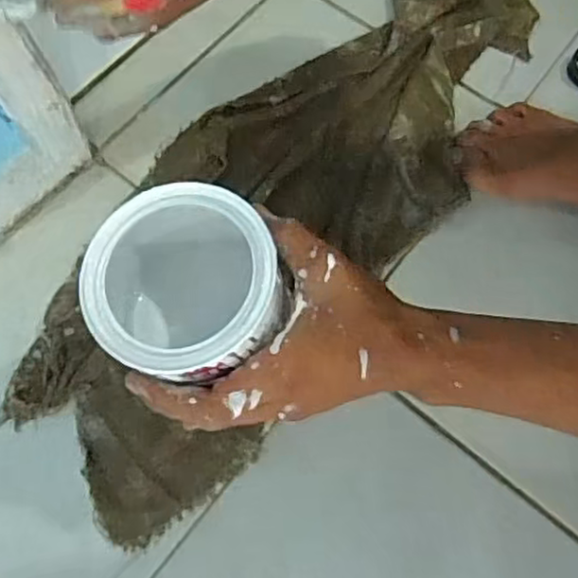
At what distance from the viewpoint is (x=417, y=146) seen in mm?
638

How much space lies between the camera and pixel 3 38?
1.547 ft

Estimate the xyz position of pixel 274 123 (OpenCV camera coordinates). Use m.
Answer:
(-0.014, -0.168, 0.656)

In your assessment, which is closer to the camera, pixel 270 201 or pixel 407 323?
pixel 407 323

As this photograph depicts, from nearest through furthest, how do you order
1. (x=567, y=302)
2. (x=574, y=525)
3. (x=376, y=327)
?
(x=376, y=327) → (x=574, y=525) → (x=567, y=302)

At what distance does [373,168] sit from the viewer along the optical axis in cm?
63.0

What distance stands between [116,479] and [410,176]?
0.361 metres

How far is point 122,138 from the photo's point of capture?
67.1cm

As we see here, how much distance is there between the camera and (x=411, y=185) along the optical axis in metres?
0.629

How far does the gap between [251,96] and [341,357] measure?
14.76 inches

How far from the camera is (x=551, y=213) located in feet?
2.060

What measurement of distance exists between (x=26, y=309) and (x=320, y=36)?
40.3 centimetres

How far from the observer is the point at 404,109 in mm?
654

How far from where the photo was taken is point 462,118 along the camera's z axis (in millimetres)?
652

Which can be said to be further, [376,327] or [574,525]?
[574,525]

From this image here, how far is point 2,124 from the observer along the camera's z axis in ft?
1.777

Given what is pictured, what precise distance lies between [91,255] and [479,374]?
228 mm

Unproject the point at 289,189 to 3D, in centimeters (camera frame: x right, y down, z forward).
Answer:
(0.2, -9.5, 62.2)

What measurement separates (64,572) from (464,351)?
0.361 m

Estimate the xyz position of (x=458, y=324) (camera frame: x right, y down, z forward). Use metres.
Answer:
(0.101, 0.019, 0.402)

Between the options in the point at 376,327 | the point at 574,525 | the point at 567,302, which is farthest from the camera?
the point at 567,302

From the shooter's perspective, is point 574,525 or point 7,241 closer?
point 574,525

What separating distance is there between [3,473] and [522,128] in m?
0.542
